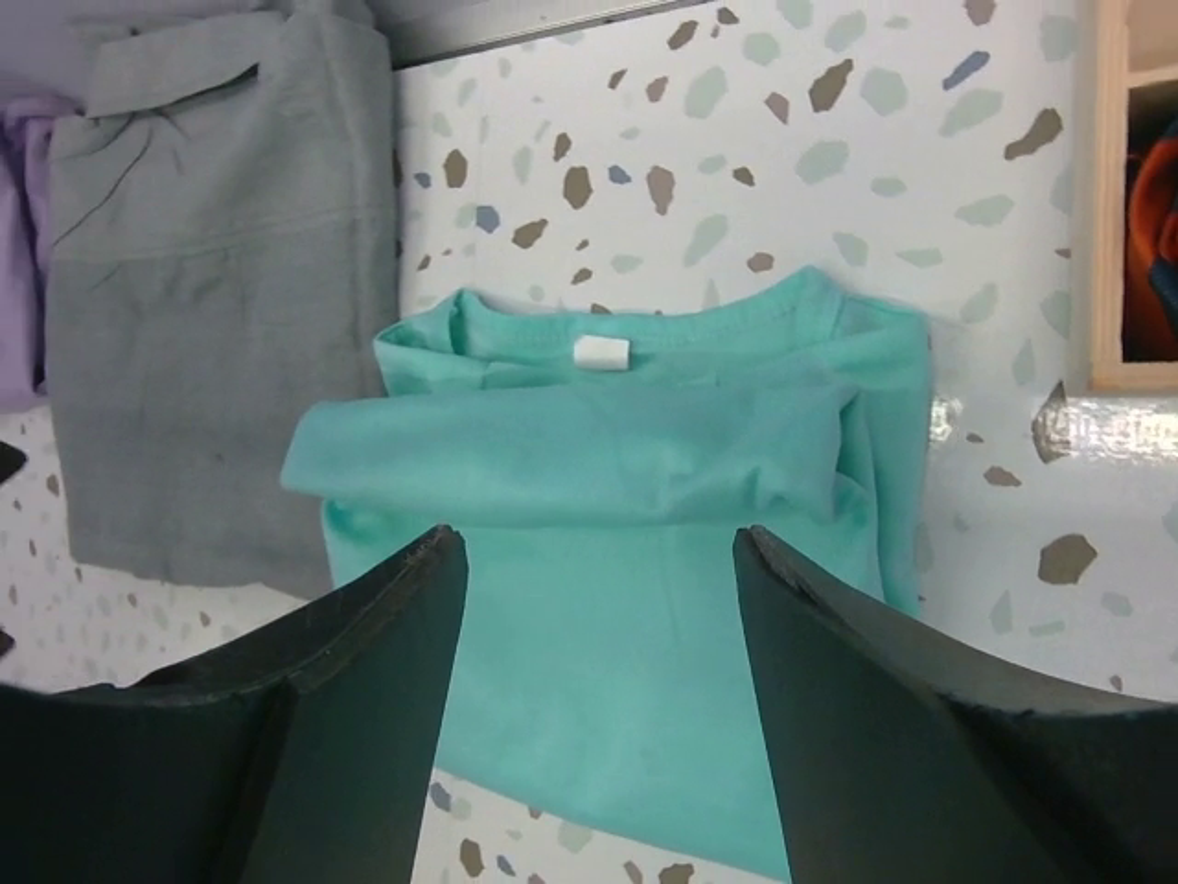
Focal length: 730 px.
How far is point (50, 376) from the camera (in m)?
0.49
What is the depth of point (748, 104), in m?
0.28
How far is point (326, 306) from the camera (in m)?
0.36
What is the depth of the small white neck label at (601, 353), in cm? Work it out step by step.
Real size ≈ 2.4 cm
Edge pixels: (575, 351), (628, 356)
Apparent size = √((628 − 575)² + (356 − 351)²) = 53 px
Distance from the camera = focal length × real size / apparent size = 730 × 2.4 / 53 = 33.1 cm
